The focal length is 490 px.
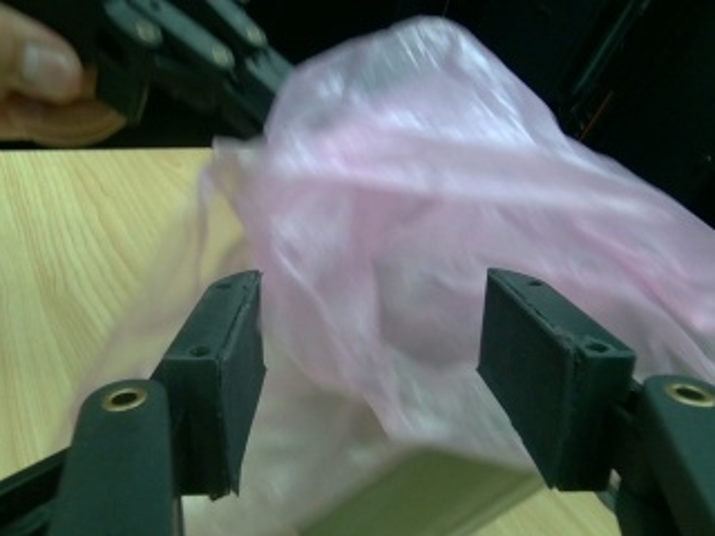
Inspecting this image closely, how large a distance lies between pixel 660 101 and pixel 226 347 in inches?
74.01

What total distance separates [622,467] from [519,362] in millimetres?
23

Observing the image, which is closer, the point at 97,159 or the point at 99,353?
the point at 99,353

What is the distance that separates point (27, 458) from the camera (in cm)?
26.2

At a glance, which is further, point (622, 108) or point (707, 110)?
point (622, 108)

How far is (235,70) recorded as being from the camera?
0.521ft

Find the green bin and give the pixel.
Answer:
(416,492)

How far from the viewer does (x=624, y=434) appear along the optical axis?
7.2 centimetres

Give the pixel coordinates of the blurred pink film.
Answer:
[416,224]

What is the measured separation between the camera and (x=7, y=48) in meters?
0.135

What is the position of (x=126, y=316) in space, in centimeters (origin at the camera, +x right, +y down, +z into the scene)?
(-17.6, 3.7, 35.9)

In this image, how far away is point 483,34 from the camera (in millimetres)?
1459

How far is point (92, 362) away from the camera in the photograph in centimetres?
32.1

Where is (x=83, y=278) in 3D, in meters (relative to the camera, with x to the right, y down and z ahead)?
(-0.220, 0.008, 0.376)

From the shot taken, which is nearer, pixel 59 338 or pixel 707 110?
pixel 59 338

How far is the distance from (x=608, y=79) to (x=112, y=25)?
2.051 meters

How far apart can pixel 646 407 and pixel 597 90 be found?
210.2 cm

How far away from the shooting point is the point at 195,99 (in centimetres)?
15.8

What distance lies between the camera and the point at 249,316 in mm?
90
